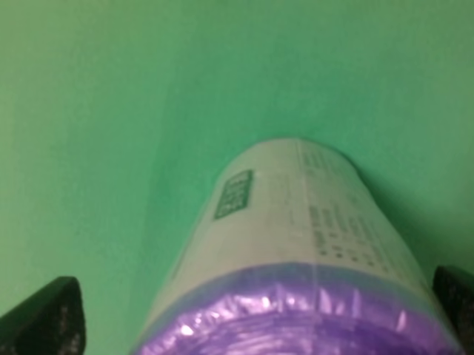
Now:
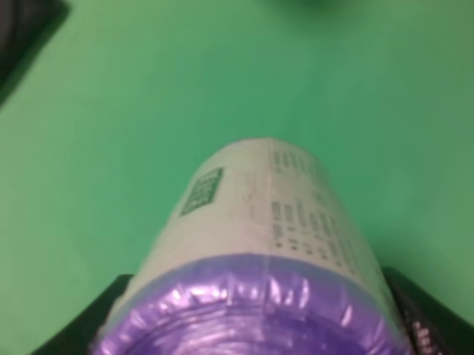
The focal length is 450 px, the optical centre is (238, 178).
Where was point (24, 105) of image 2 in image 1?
out of view
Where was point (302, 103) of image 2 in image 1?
[176, 110]
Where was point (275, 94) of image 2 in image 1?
[122, 96]
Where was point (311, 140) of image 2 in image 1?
[203, 173]
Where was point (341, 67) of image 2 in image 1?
[238, 32]
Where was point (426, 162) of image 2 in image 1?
[411, 192]
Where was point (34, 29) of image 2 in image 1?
out of view
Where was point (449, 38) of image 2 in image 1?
out of view
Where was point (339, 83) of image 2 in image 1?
[239, 65]
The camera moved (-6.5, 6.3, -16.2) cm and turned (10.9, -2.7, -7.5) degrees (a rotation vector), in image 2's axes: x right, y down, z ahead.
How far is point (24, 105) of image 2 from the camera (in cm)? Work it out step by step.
Same point in image 1: out of view, so can't triangulate
Depth ~ 37.6 cm
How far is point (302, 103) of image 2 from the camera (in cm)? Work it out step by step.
Same point in image 1: (176, 110)
Lens distortion: small
Without the rotation = (176, 110) rotated by (-10.9, 2.7, 7.5) degrees = (202, 190)
Shift in x = 202 - 302 = -100 px
Pixels from centre = 202 - 238 = -36 px
Depth = (focal length * move right - pixels from centre * move ahead) / shift = (450 * (-6.5) - (-36) * (-16.2)) / (-100) = (-2925 - 583.2) / (-100) = -3508.2 / (-100) = 35.1 cm
